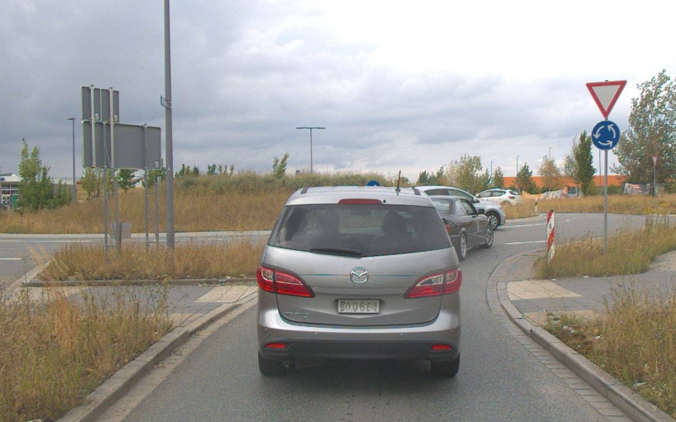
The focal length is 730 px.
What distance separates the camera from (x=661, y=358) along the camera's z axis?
545 cm

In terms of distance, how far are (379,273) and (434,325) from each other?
60cm

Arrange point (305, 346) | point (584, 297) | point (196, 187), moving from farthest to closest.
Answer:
point (196, 187) → point (584, 297) → point (305, 346)

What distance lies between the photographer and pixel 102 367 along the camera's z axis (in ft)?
19.9

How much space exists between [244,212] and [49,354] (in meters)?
22.8

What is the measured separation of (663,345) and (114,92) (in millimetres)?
12166

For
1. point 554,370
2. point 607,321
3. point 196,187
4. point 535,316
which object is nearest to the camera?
point 554,370

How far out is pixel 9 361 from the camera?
4948 mm

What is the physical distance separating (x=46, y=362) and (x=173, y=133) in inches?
387

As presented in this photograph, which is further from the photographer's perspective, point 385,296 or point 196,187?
point 196,187

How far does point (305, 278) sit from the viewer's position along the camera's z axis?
222 inches

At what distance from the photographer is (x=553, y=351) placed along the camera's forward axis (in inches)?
283

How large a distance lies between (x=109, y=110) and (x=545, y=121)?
9.01 meters

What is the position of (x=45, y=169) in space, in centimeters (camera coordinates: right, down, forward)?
(-2541, -347, 6453)

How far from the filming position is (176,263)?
13031 mm

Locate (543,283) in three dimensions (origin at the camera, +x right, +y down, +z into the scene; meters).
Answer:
(3.41, 1.15, 12.02)

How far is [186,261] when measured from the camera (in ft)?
43.0

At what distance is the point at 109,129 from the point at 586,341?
11.0 m

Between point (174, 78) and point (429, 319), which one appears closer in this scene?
point (429, 319)

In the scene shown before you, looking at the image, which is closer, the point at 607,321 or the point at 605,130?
the point at 607,321

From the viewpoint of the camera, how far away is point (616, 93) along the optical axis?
1477 centimetres

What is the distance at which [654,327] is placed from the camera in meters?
6.01

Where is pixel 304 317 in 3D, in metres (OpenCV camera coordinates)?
(-0.26, 0.79, 5.65)
